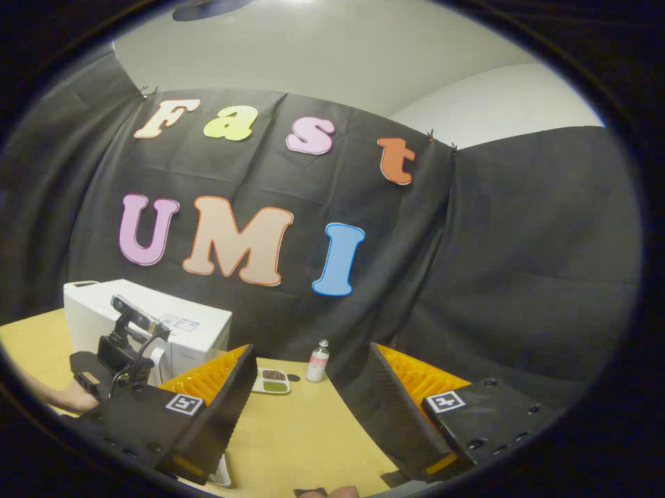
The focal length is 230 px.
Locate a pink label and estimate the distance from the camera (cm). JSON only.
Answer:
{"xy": [318, 361], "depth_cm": 65.6}

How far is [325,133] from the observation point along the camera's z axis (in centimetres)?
86.1

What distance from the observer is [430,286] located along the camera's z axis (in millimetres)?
865

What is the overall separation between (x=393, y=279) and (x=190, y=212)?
0.858m

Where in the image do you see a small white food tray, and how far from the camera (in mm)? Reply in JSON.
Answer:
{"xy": [273, 381], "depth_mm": 590}

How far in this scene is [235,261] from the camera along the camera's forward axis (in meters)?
0.732

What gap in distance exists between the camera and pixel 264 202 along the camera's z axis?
2.539 ft

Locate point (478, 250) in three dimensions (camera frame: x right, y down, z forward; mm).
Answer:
(561, 4, 711)

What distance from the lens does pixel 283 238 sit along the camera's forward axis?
78.9cm

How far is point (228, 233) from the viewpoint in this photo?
0.730 metres

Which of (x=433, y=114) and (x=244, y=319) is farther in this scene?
(x=433, y=114)

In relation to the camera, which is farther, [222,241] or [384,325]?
[384,325]

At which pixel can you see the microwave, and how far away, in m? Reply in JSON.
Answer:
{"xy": [173, 324], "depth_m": 0.381}

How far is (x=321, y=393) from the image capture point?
588 mm

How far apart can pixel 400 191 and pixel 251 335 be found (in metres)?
0.934

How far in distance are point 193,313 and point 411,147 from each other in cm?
122.2

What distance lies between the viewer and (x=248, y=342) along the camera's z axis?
0.733 metres

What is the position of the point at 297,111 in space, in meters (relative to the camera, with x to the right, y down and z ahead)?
(-0.146, -0.735, 0.837)

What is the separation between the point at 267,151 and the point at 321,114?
36.0 centimetres

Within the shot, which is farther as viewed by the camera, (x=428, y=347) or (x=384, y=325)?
(x=384, y=325)
